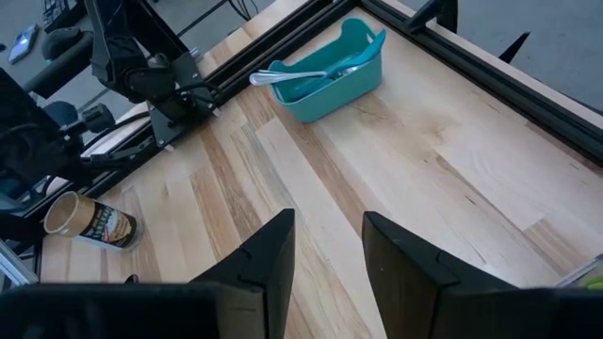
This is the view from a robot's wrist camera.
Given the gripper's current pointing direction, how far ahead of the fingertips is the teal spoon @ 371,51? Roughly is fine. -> The teal spoon @ 371,51 is 32 cm ahead.
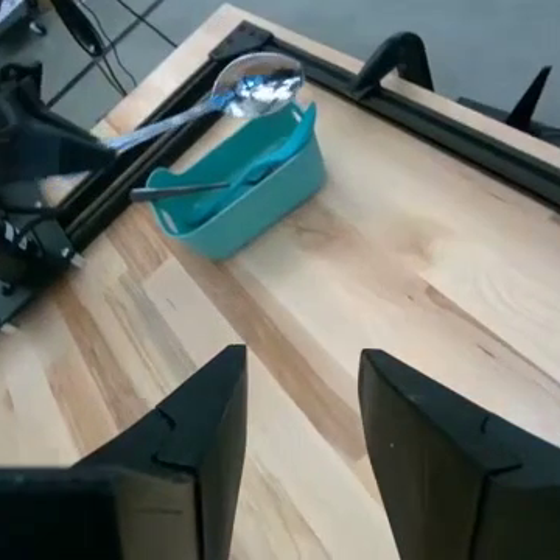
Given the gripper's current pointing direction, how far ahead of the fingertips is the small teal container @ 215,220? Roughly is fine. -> The small teal container @ 215,220 is 31 cm ahead.
